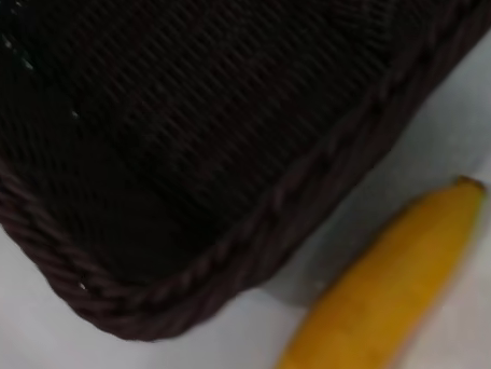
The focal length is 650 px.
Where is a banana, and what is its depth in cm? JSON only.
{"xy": [378, 306], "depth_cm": 25.8}
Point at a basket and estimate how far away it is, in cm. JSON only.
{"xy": [196, 76], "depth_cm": 33.8}
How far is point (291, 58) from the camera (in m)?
0.328
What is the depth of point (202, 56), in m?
0.340
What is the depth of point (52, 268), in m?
0.213
